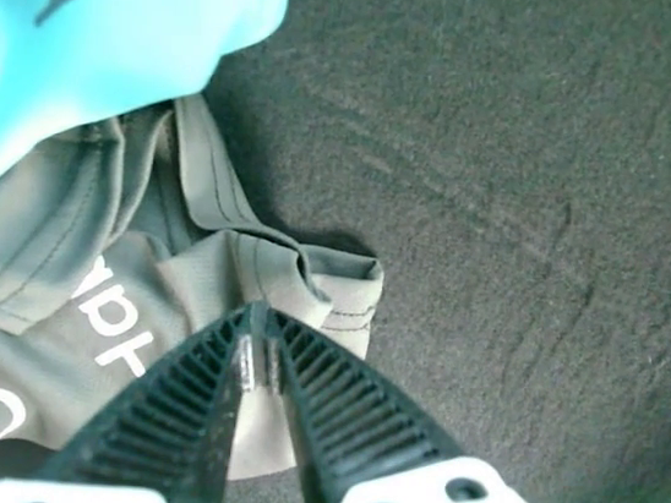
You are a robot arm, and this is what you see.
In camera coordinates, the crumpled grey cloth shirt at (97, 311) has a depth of 16.3 cm.
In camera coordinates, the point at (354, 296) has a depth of 20.4 cm.
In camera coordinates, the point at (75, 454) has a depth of 8.0 cm.
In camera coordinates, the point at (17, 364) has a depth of 15.7 cm.
